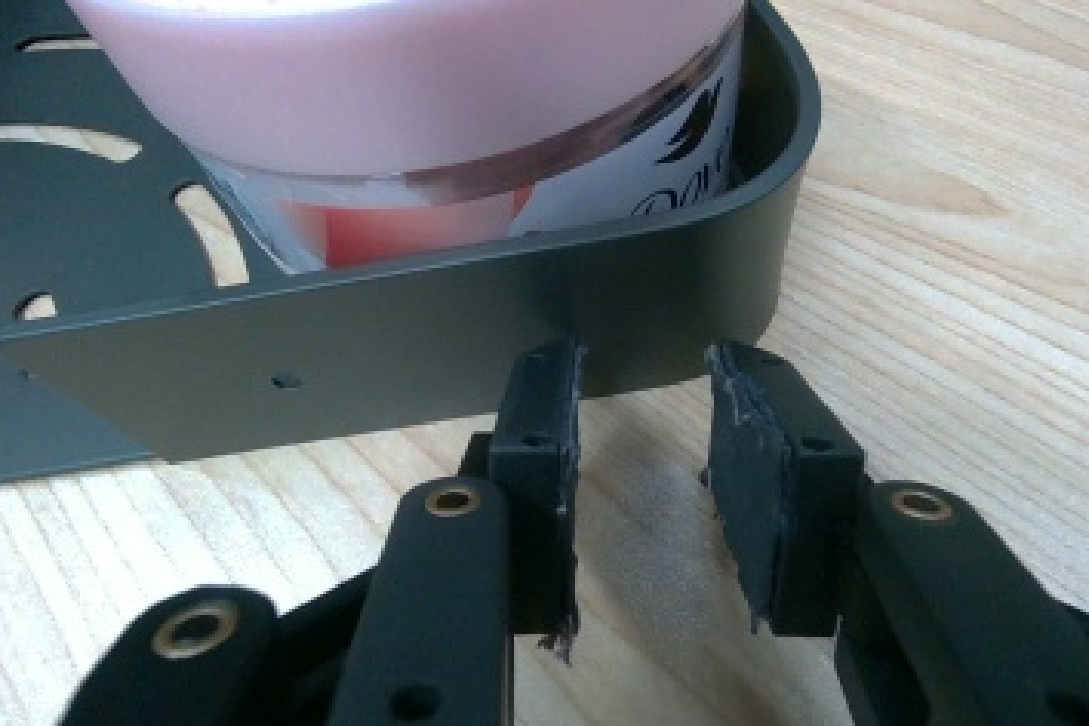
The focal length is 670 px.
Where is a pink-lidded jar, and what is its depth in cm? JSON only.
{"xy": [401, 127], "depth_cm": 7.2}
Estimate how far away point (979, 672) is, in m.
0.047
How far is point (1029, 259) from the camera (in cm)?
12.6
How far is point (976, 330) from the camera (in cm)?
12.0
